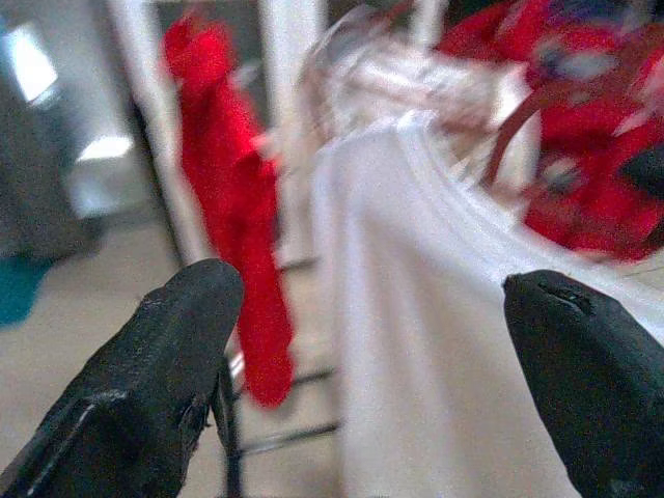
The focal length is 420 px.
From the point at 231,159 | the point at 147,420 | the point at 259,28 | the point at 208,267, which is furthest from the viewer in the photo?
the point at 259,28

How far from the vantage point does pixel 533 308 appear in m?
0.088

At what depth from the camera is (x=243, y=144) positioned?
0.411m

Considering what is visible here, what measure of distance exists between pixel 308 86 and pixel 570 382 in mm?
574

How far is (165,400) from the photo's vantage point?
0.211 ft

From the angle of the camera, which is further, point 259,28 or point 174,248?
point 259,28

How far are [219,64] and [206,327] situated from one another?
13.92 inches

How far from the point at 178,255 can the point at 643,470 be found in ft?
1.899

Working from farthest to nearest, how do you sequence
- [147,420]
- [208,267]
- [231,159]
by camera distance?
1. [231,159]
2. [208,267]
3. [147,420]

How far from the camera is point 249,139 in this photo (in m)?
0.409

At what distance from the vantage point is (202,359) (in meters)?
0.075

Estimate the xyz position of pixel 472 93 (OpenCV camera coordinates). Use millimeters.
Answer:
(171, -195, 521)

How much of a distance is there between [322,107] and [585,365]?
561 mm

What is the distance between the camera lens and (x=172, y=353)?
0.220ft

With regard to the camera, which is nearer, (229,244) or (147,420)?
(147,420)

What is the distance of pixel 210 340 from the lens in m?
0.079

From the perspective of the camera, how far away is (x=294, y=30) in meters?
0.886

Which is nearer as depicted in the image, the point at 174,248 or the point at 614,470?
the point at 614,470

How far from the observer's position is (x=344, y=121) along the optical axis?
1.964ft

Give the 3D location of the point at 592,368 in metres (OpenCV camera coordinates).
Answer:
(0.043, 0.020, 0.069)

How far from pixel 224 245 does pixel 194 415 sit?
47.3cm

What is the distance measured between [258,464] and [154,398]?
89.4 centimetres

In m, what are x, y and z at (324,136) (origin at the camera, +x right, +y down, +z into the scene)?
(-0.016, -0.162, 0.600)
